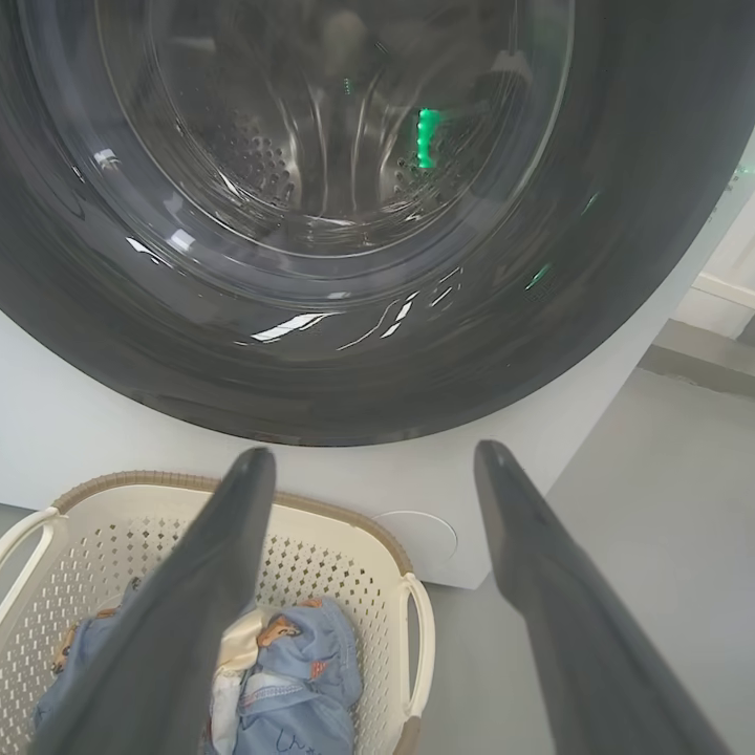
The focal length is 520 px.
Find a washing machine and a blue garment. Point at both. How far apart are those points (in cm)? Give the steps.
Washing machine: at (317, 229), depth ≈ 38.4 cm
Blue garment: at (302, 683), depth ≈ 40.9 cm
Difference across the image ≈ 35.5 cm
Depth difference = 40.9 - 38.4 = 2.5 cm
Distance = √(difference across the image² + depth difference²) = √(35.5² + 2.5²) = 35.6 cm
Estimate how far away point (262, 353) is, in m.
0.359
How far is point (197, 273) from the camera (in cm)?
35.4
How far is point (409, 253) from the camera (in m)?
0.368
